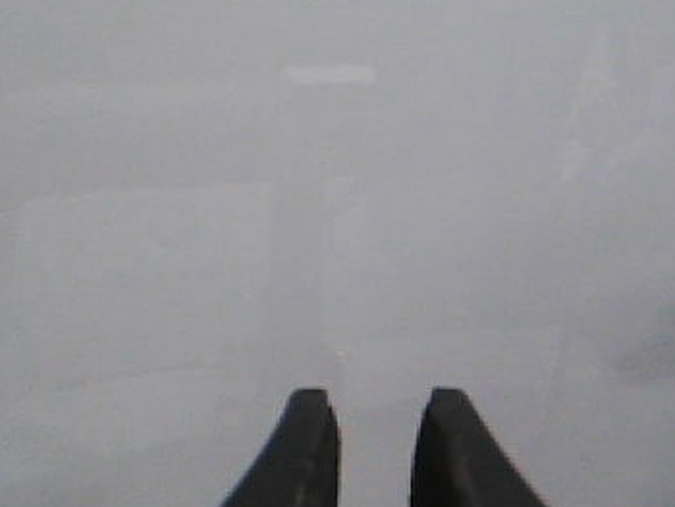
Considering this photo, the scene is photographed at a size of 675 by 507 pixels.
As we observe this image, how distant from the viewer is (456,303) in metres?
0.32

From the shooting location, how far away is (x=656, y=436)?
0.38 m

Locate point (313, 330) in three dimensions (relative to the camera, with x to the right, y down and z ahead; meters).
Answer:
(-0.007, 0.024, 0.296)

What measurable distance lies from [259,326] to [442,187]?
0.234ft

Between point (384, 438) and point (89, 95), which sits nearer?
point (89, 95)

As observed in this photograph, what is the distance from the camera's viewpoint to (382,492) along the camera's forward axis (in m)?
0.33

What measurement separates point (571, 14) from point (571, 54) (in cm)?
1.3

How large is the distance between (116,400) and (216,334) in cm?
3.3

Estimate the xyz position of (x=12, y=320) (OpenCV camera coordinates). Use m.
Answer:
(-0.085, 0.017, 0.257)

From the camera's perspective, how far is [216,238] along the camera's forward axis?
27.2 cm

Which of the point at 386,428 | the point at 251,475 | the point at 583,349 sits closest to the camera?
the point at 251,475

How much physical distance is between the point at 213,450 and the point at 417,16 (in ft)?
0.47

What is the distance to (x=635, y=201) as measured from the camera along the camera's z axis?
333mm

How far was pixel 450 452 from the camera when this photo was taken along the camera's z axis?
0.10 meters

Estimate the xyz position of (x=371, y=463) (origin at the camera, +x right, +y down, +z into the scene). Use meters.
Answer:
(0.011, 0.070, 0.324)

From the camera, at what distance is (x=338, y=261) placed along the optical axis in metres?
0.29

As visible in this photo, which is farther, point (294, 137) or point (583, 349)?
point (583, 349)

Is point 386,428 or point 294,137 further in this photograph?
point 386,428

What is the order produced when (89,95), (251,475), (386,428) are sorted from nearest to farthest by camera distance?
(251,475) → (89,95) → (386,428)

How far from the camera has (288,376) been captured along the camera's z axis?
0.30 metres

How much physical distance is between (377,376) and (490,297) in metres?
0.05

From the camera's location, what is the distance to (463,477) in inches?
3.62

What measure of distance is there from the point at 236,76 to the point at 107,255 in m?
0.06
